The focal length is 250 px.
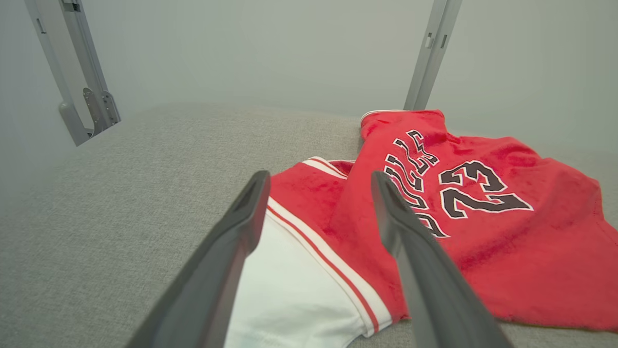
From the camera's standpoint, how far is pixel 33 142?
60.6cm

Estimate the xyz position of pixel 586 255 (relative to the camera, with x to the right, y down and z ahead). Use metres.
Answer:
(0.263, 0.077, 0.222)

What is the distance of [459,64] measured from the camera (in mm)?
690

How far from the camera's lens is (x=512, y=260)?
0.21 metres

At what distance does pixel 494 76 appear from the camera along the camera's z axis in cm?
69.8

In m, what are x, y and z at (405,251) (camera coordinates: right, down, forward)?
(0.028, 0.022, 0.073)

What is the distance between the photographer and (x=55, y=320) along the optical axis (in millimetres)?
164

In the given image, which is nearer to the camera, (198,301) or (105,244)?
(198,301)

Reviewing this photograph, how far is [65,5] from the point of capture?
0.65m

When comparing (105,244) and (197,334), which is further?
(105,244)

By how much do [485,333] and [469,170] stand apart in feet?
0.92

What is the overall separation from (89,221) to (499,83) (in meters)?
0.95

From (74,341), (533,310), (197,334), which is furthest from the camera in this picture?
(533,310)

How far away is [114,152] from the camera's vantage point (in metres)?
0.32

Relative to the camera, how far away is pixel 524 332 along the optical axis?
6.95 inches

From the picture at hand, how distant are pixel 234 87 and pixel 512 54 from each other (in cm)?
80.7

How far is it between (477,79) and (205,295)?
34.88 inches

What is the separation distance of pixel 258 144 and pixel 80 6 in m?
0.78

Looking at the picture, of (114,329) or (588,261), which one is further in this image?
(588,261)

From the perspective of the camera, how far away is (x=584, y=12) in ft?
1.90

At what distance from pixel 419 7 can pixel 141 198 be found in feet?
2.41

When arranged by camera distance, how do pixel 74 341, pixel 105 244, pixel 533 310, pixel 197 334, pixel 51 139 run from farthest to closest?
1. pixel 51 139
2. pixel 105 244
3. pixel 533 310
4. pixel 74 341
5. pixel 197 334

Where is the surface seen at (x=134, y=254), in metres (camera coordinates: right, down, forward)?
(-0.142, 0.066, 0.204)
